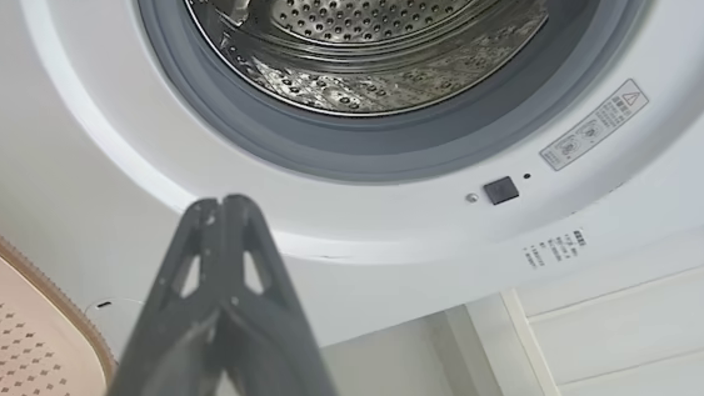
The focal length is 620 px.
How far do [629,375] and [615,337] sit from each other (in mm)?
95

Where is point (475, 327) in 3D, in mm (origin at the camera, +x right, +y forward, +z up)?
(350, 1918, -382)

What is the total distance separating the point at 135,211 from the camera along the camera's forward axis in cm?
52.2

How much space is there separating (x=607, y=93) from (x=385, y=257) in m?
0.216

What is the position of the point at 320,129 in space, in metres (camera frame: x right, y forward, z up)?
(-0.028, 0.528, 0.058)

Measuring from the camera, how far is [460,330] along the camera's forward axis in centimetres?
193.2

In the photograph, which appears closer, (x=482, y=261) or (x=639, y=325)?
(x=482, y=261)

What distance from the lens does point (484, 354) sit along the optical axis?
6.257ft

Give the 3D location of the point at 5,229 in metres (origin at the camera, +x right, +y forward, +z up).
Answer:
(-0.328, 0.539, -0.031)

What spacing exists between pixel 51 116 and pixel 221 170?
146mm

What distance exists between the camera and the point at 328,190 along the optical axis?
53.3cm

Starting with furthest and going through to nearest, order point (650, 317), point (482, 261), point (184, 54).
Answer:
point (650, 317)
point (482, 261)
point (184, 54)

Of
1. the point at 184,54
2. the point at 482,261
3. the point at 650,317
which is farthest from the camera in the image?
the point at 650,317

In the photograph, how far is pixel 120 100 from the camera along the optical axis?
0.470 m

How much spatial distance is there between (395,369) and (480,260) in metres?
0.983

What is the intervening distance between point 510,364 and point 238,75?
1580mm

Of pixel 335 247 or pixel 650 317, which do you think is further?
pixel 650 317

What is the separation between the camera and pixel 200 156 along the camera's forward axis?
0.506m

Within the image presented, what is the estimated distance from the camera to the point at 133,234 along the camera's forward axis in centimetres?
54.1

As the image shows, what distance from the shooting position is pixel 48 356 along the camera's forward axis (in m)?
0.508

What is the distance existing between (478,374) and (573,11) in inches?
62.41

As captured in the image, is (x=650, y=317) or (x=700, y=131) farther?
(x=650, y=317)

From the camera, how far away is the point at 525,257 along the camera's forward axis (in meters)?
0.553
